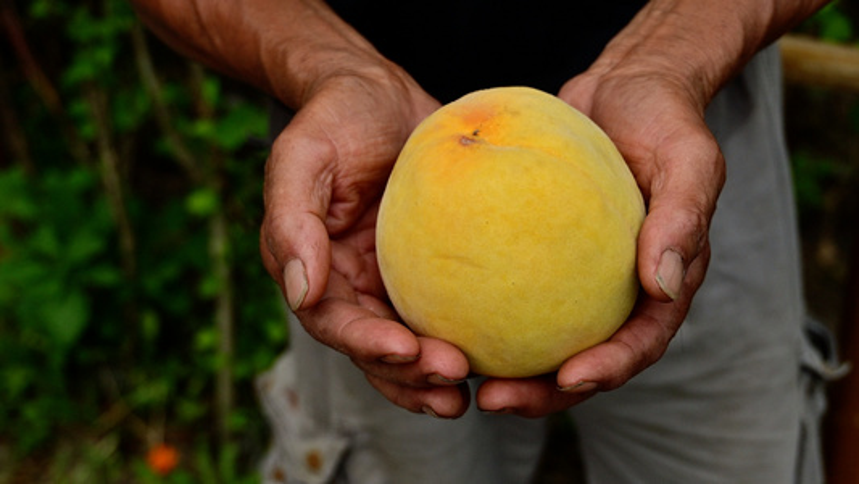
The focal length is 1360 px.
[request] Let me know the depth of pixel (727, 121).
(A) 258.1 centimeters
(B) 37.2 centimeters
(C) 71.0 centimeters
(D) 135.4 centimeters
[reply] (C)
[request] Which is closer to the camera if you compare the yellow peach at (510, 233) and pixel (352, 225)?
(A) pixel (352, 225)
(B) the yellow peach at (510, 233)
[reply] (B)
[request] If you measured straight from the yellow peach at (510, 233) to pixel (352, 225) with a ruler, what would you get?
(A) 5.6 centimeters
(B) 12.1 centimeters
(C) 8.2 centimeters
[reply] (B)
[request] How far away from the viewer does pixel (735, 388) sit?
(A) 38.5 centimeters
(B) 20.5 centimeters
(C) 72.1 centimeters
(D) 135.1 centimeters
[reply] (C)
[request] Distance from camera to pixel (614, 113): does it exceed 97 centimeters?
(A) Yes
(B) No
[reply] (B)
